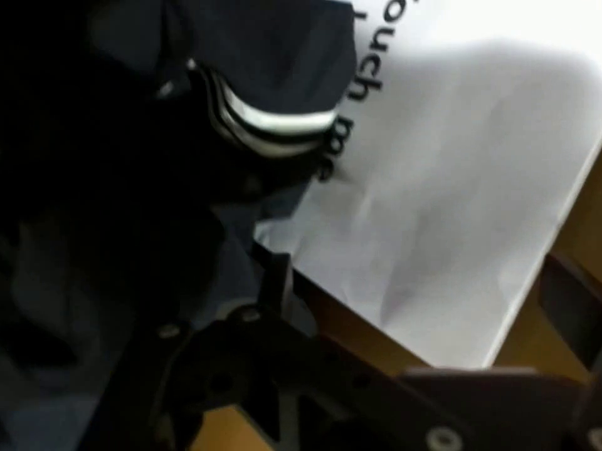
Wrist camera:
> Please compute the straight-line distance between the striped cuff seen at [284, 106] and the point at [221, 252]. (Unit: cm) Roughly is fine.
about 8 centimetres
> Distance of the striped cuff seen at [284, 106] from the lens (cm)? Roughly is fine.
about 22 centimetres
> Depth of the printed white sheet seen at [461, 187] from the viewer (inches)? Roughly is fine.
about 9 inches
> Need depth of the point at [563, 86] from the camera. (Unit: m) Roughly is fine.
about 0.20 metres
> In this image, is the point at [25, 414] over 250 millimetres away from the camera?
no
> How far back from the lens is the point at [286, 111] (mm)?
about 223 millimetres
